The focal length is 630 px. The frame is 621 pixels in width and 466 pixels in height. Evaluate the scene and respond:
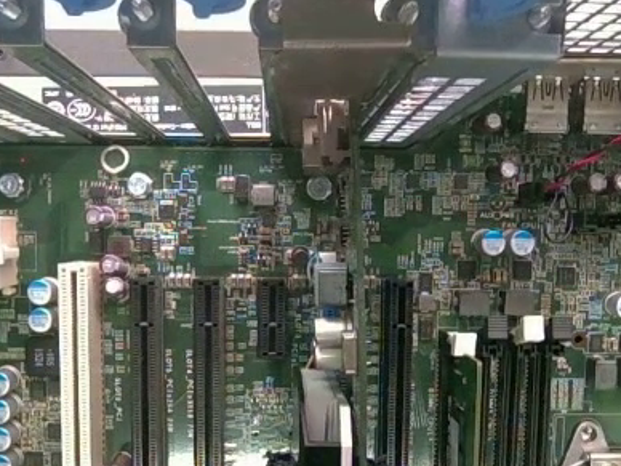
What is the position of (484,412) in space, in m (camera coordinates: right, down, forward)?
(0.058, 0.060, 0.209)

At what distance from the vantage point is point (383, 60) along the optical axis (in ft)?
0.340

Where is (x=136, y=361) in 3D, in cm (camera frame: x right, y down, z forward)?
(-5.8, 4.2, 20.5)

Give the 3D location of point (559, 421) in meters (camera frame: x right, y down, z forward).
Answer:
(0.085, 0.064, 0.211)

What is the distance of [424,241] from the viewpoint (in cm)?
21.0

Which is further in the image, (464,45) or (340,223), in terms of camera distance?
(340,223)

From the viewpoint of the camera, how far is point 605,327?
21.2 cm

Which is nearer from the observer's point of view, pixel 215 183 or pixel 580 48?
pixel 580 48

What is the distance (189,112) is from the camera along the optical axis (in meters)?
0.158

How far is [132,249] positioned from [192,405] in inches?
2.20

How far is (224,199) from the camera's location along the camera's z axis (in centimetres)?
20.7

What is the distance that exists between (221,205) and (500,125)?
9.3cm

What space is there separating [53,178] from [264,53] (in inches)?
5.12

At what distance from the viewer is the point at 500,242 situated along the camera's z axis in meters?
0.206

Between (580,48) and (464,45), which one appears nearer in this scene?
(464,45)

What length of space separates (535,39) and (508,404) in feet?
0.470

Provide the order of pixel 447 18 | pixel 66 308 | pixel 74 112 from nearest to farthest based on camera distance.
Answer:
pixel 447 18, pixel 74 112, pixel 66 308

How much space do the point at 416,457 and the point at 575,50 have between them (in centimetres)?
13.4

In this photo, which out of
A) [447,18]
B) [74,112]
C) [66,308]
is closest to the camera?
[447,18]

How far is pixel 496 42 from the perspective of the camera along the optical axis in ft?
0.330

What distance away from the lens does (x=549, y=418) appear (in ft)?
0.692

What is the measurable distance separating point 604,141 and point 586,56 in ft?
0.143

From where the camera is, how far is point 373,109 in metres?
0.143
